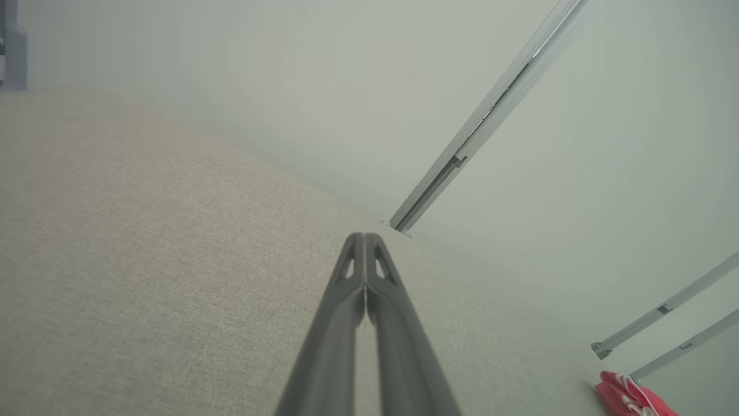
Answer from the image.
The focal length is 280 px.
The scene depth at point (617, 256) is 34.2 inches.
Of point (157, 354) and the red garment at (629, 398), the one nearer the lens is point (157, 354).
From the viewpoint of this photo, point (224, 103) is 24.4 inches away.
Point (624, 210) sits 30.9 inches from the camera.
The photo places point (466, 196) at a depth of 29.9 inches.
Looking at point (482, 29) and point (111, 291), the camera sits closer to point (111, 291).
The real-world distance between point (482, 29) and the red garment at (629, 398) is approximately 26.9 inches.
